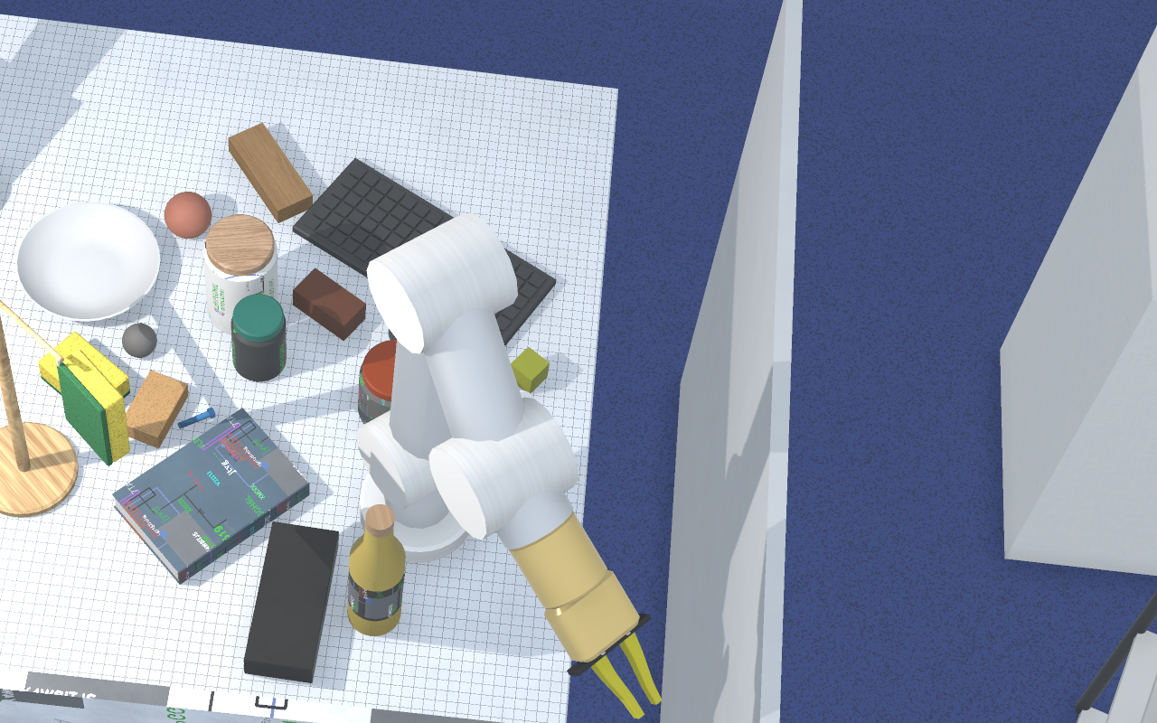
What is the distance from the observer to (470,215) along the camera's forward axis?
7.536ft

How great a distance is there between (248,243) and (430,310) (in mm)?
536

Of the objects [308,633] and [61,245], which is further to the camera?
[61,245]

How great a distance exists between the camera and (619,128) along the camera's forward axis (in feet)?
12.96

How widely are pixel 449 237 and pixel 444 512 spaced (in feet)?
1.63

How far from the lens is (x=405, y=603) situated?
266.7 cm

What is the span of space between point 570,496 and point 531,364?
0.547 feet

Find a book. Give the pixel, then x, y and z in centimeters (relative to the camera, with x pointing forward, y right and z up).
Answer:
(211, 495), at (267.7, -41.3, -15.1)

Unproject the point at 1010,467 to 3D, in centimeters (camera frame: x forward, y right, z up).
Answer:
(363.3, 65.8, -16.2)

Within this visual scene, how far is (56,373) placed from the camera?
2.73 metres

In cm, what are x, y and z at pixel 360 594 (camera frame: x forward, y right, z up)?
(256.1, -23.5, -25.0)

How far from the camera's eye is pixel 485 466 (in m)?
2.27

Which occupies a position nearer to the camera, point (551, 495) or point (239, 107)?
point (551, 495)

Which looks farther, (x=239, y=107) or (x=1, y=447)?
(x=239, y=107)

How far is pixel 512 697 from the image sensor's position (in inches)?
103.21

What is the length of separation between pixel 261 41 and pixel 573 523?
1.86m

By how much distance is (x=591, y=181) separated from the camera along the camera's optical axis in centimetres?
299.1

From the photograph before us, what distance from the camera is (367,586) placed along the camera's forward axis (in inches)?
99.91
